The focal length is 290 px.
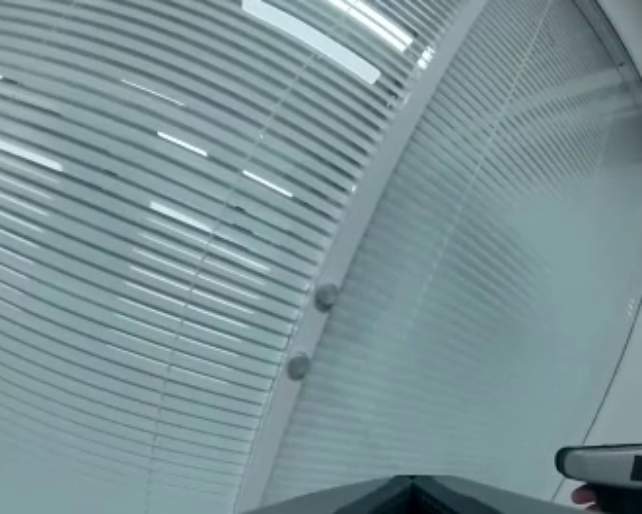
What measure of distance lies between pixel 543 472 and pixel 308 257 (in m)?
1.05

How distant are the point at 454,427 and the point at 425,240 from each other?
0.41 meters

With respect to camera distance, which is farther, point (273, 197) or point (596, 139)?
point (596, 139)

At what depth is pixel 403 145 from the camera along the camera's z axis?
0.47 metres

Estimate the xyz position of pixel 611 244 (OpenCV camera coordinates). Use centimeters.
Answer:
(89.7, -10.2, 66.1)

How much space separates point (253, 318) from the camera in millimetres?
427

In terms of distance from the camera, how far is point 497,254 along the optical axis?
21.05 inches

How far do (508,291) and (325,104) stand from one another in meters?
0.50

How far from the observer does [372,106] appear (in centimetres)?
46.4

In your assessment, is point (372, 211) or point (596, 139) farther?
point (596, 139)

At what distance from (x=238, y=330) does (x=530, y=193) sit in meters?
0.64

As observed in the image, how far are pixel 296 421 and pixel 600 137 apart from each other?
3.580 ft

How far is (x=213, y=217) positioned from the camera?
0.42m

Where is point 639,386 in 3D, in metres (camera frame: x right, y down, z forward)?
(1.201, 0.432, 0.624)

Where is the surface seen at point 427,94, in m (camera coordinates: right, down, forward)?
(0.163, -0.287, 0.475)

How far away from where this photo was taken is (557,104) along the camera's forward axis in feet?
1.90

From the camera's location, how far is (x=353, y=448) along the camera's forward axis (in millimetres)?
460

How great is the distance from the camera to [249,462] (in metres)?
0.40

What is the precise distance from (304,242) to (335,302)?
0.335 feet

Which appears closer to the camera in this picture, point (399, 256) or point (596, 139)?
point (399, 256)

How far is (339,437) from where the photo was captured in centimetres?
45.5
